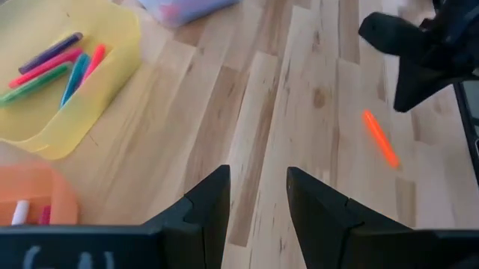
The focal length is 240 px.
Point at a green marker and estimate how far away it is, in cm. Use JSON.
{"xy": [20, 93], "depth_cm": 27.0}
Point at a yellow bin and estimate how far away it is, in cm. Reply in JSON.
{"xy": [46, 129], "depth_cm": 20.7}
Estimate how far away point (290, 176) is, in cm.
10.2
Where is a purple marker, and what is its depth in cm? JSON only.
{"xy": [55, 49], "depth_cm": 29.9}
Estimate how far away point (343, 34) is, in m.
0.435
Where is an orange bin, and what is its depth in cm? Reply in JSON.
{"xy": [32, 182], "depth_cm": 21.2}
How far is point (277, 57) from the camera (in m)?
0.381
